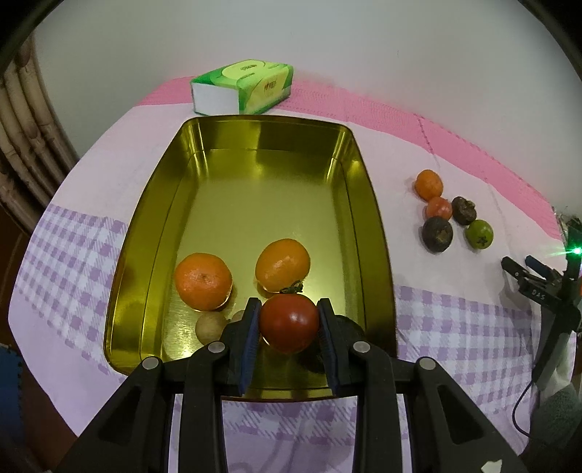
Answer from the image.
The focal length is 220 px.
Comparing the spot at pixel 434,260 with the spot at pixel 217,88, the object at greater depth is the spot at pixel 217,88.
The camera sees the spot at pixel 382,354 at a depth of 71 millimetres.
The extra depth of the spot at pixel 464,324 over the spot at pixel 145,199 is 23 millimetres.
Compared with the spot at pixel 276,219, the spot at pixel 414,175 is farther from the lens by 57 millimetres.
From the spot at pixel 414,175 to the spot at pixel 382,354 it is 264 millimetres.
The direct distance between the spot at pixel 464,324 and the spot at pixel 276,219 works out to 216 millimetres.
